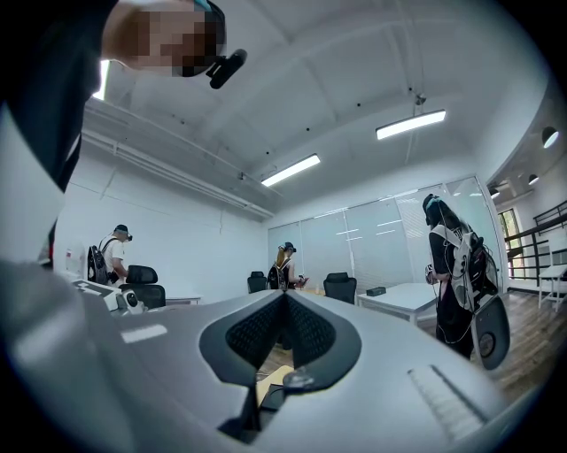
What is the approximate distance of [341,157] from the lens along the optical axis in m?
2.578

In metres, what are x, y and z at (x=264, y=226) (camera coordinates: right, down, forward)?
(-0.595, 0.095, 3.714)

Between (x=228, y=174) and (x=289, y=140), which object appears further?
(x=228, y=174)

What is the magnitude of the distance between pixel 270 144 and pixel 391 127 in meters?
2.091

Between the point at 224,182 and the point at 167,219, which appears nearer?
the point at 167,219

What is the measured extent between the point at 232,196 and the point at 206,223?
2.476ft

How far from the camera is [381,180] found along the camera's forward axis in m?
2.175

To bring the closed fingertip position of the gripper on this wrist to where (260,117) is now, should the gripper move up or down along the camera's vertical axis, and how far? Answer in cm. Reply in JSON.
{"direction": "up", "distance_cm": 185.4}

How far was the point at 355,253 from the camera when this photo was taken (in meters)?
2.210

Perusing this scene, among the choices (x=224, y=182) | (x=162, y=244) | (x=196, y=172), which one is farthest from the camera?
(x=224, y=182)

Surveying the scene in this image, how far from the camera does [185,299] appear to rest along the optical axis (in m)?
1.470

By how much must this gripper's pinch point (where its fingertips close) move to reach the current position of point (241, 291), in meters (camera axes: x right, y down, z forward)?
(-0.984, 1.475, 2.616)

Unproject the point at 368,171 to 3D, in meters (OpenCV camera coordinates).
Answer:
(1.685, -1.062, 2.342)

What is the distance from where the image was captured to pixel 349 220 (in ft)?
7.916

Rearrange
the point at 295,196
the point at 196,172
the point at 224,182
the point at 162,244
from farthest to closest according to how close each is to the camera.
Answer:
the point at 295,196 → the point at 224,182 → the point at 196,172 → the point at 162,244

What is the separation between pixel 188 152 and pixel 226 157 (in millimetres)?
810

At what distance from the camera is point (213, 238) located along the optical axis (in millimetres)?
2516

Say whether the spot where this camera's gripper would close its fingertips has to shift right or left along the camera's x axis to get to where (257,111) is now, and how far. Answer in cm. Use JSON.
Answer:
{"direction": "left", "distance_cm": 45.3}

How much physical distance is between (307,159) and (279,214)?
184.1 cm

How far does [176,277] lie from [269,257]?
212.0 cm

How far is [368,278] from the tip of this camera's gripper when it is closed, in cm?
252.2

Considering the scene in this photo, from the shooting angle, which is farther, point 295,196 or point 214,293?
point 295,196

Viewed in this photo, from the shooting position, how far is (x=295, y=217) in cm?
316.8

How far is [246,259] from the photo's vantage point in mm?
3055

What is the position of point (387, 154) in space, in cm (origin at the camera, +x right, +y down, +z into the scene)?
(206.8, -140.7, 213.6)

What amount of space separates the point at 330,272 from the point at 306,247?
722 millimetres

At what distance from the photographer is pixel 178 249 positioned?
190.0 cm
